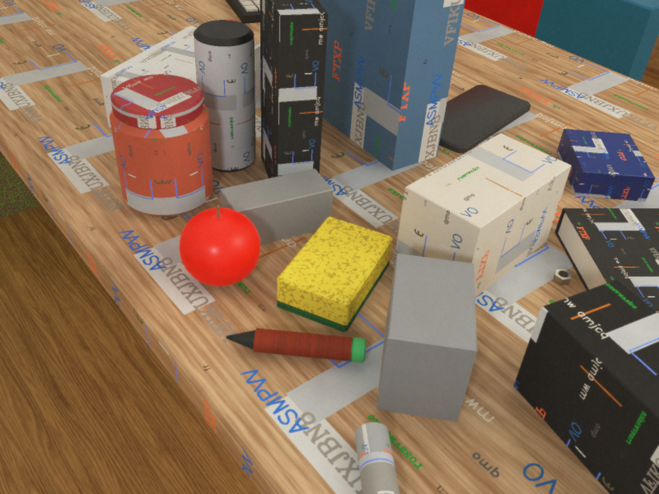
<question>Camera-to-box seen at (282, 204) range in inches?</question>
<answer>21.9</answer>
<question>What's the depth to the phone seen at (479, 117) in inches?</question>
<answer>30.0</answer>
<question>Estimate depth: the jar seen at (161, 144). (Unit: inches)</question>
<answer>21.4</answer>
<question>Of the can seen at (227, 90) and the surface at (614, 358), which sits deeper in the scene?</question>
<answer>can seen at (227, 90)</answer>
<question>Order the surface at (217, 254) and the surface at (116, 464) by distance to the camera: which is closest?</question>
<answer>surface at (217, 254)</answer>
